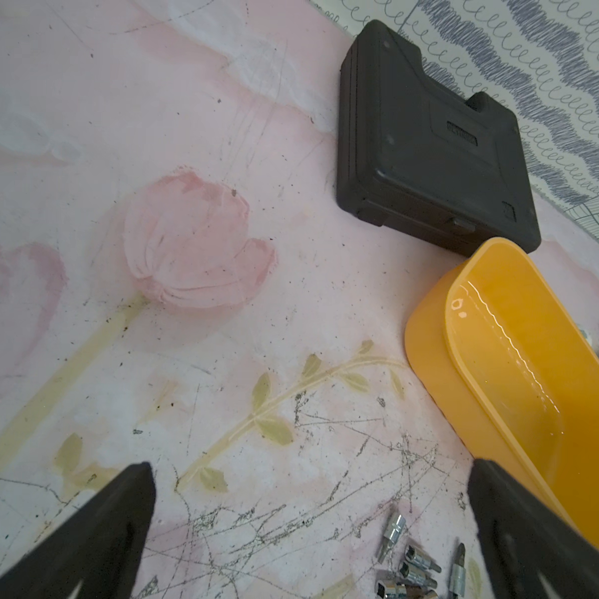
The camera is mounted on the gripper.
Fingertips to the black tool case at 432,169, what's the distance (inches)? Digits only.

11.2

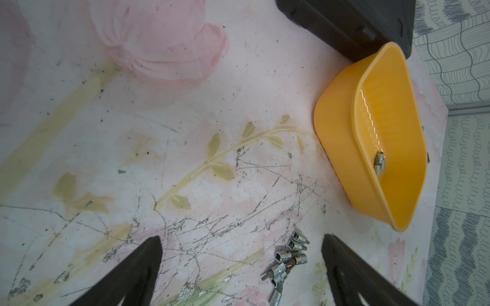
Fingertips to the black tool case at 356,26, what's the distance (inches)? Digits only.

10.5

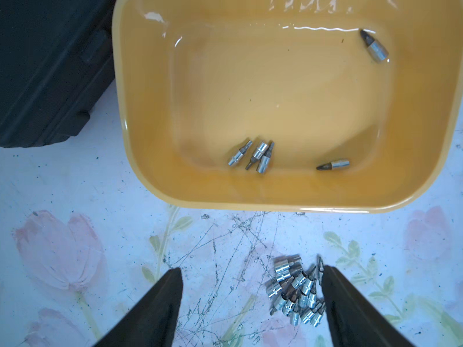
Fingertips to the black tool case at 46,69, what's the distance (inches)? Digits only.

7.8

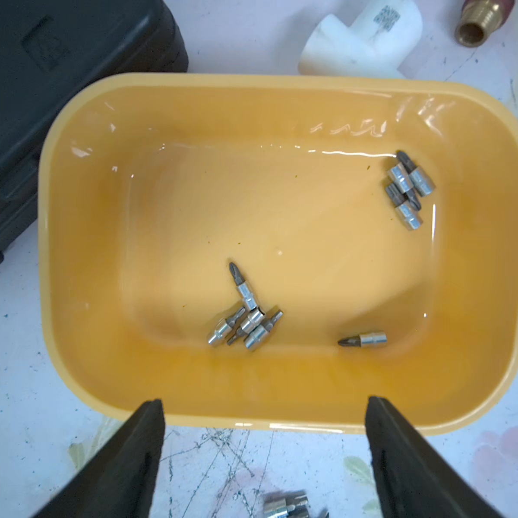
Fingertips to the white plastic tee pipe fitting at 366,49, what's the distance (inches)? Digits only.

7.1

